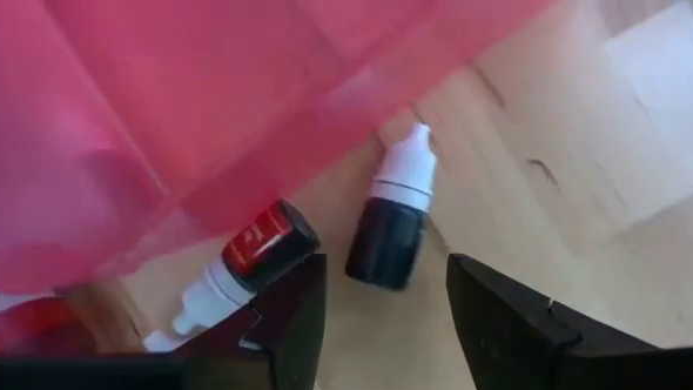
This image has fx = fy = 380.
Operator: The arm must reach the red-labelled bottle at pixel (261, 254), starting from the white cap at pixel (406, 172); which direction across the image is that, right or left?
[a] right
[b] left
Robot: b
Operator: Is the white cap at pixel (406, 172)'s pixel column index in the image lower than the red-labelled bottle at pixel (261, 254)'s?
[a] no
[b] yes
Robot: a
